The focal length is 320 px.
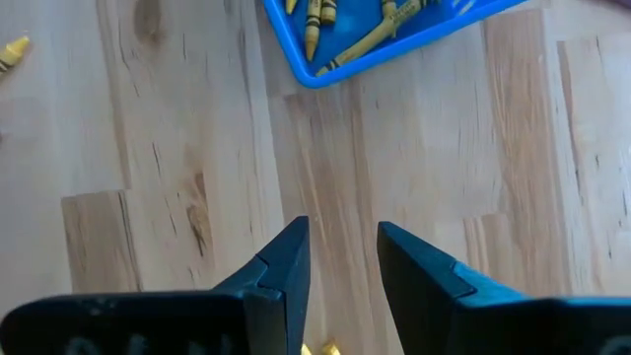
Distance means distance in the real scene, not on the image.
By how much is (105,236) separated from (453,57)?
233 millimetres

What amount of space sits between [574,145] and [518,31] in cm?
7.6

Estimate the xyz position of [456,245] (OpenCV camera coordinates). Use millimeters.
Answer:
(80, 40, 188)

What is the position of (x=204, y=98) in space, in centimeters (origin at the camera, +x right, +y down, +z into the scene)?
(-6.9, -4.7, 19.0)

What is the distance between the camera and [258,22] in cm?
19.0

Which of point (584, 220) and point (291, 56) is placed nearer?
point (291, 56)

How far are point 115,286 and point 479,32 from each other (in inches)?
10.42

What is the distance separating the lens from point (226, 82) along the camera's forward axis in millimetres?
190

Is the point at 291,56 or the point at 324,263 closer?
the point at 291,56

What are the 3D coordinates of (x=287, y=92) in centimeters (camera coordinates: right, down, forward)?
(-2.0, -5.1, 19.0)

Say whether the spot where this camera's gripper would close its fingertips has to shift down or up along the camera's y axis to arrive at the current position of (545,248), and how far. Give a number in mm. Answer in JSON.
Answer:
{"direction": "down", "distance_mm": 24}

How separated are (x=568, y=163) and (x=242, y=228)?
19.7 centimetres

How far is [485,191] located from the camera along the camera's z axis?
0.188 meters

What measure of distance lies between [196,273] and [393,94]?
158 millimetres

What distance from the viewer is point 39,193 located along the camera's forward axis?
0.190 metres

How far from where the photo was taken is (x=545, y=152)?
0.188 metres

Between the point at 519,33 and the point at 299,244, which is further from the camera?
the point at 519,33

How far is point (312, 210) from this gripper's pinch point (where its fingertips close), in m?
0.081

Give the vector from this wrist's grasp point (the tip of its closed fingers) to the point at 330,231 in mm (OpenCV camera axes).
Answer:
(-5, 13, 80)

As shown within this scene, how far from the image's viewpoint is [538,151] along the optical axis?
188 millimetres

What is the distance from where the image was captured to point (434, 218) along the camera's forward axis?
0.618 ft

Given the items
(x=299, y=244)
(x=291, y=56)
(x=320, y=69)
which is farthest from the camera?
(x=320, y=69)

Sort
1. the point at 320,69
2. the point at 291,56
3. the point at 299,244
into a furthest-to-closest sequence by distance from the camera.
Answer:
the point at 320,69 > the point at 291,56 > the point at 299,244

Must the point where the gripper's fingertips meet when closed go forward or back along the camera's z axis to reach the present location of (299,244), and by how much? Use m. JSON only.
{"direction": "back", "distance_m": 0.027}

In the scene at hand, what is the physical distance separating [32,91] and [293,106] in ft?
0.518

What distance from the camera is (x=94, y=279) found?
189 millimetres

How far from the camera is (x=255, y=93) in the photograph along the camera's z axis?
0.190m
